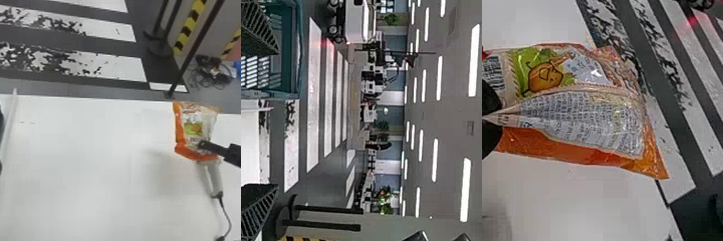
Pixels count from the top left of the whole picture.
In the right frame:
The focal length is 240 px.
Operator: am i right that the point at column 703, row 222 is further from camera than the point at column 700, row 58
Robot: Nope
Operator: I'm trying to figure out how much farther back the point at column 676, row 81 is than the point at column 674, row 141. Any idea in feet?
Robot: 1.5 feet
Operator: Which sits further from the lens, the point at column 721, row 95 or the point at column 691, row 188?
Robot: The point at column 721, row 95
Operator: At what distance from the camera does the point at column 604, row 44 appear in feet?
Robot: 6.4 feet
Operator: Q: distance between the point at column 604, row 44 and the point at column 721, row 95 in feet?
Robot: 6.0 feet
